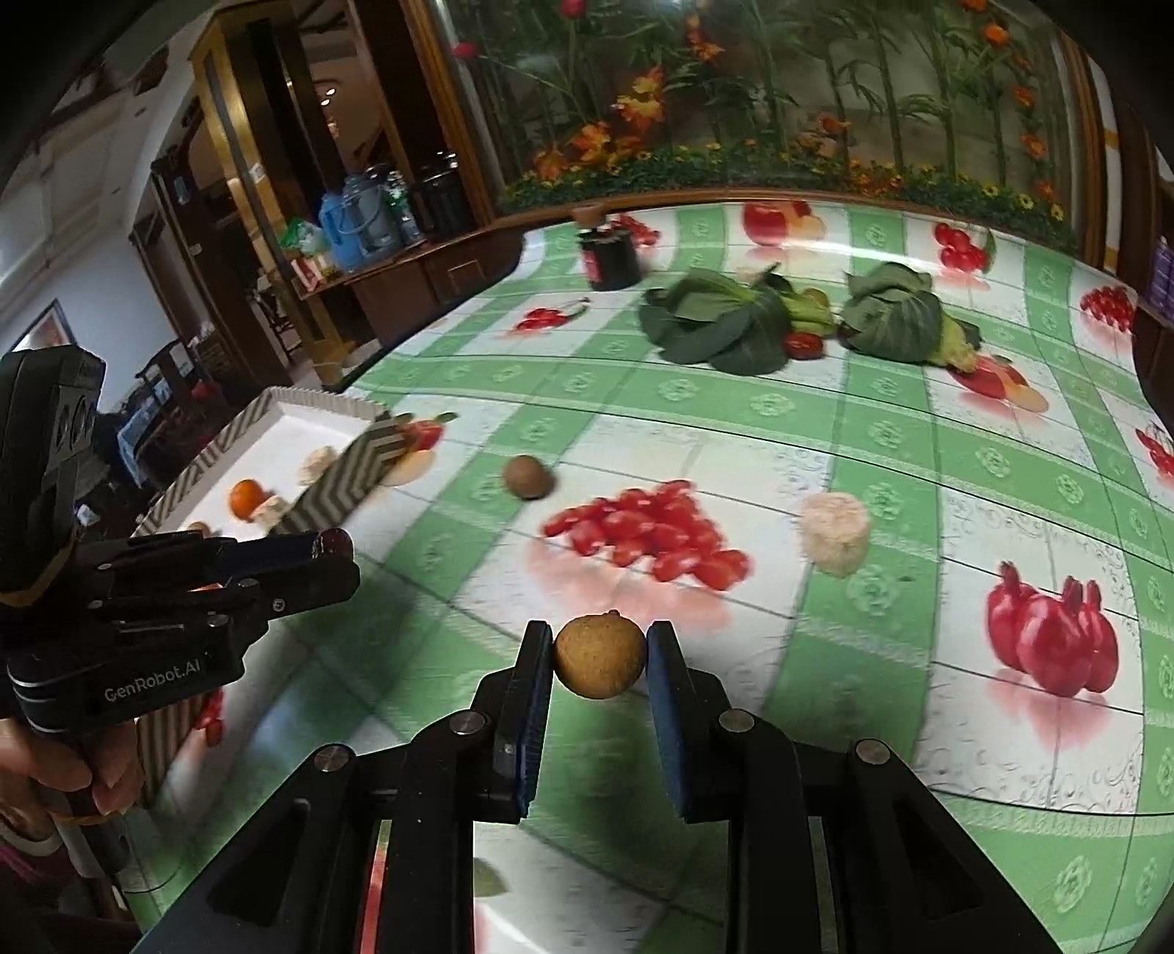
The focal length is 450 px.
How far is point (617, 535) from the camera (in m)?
0.20
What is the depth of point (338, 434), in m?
0.32
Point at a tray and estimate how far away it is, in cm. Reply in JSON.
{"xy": [331, 485], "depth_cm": 24.1}
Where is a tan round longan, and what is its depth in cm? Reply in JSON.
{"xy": [600, 655], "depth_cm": 10.8}
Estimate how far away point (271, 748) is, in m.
0.15
